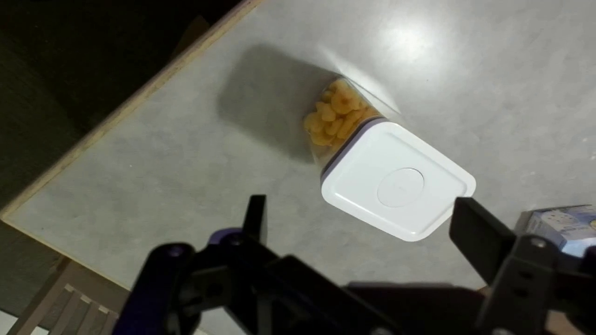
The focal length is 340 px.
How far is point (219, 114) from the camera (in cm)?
45.6
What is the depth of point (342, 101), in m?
0.420
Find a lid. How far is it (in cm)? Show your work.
Position in the image: (394, 183)
Opposite edges: (370, 223), (425, 143)
Span in the image = √((425 − 370)² + (223 − 143)²) = 97 px
Actual span ≈ 10.7 cm
Depth = focal length × actual span ÷ span in the image = 340 × 10.7 ÷ 97 = 37.5 cm
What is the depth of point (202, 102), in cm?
44.4
